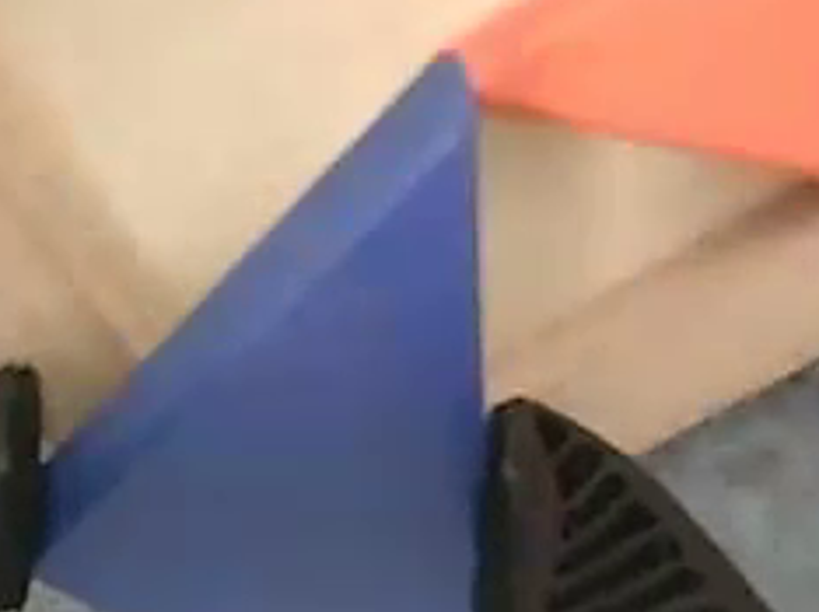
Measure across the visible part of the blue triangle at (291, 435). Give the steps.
Real size ≈ 3.1 cm
Edges: (68, 440), (485, 431)
Apparent size = √((485 - 68)² + (440 - 431)²) = 417 px
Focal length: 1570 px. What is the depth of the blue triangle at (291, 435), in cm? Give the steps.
Depth = focal length × real size / apparent size = 1570 × 3.1 / 417 = 11.7 cm
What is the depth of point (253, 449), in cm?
11.1
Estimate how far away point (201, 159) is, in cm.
12.0
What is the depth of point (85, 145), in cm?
12.0
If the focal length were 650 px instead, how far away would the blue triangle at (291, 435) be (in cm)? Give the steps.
Depth = focal length × real size / apparent size = 650 × 3.1 / 417 = 4.8 cm
